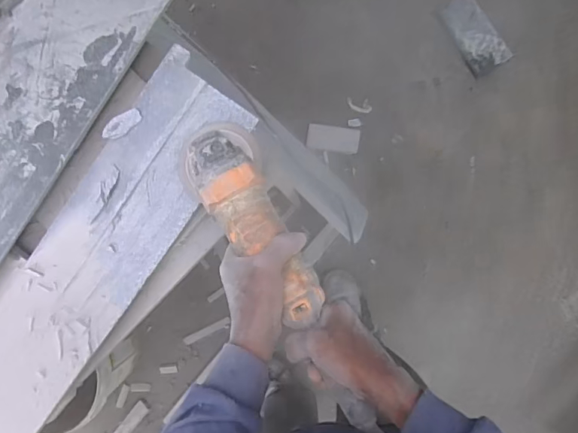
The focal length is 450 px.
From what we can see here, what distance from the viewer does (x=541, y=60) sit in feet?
4.443

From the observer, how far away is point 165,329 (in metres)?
1.362

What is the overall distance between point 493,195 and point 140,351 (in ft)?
3.749

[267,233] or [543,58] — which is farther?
[543,58]

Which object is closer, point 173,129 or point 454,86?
point 173,129

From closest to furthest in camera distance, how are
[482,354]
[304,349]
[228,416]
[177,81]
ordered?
[228,416], [304,349], [177,81], [482,354]

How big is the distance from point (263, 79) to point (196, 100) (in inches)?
33.64

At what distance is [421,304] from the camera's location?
4.383ft

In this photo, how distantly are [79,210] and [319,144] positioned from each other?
2.802 ft

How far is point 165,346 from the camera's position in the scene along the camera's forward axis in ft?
4.488

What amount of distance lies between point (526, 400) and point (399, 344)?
357 mm

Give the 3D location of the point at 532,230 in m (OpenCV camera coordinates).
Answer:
(0.666, 0.039, 1.305)

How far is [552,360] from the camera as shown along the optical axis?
1.289 m

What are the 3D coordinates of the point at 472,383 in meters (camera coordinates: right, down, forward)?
(0.504, 0.464, 1.292)

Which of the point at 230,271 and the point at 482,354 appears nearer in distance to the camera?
the point at 230,271

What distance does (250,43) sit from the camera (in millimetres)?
1410

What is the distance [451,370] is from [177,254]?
3.241 feet

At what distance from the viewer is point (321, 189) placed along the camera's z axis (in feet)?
3.106

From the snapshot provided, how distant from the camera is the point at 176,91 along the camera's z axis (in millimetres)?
594

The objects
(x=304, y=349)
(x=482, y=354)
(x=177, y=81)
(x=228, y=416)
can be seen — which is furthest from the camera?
(x=482, y=354)

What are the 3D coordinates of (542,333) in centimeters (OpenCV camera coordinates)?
(69.2, 32.3, 130.0)

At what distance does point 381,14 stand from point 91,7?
3.196ft

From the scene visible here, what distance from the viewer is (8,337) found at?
595 millimetres
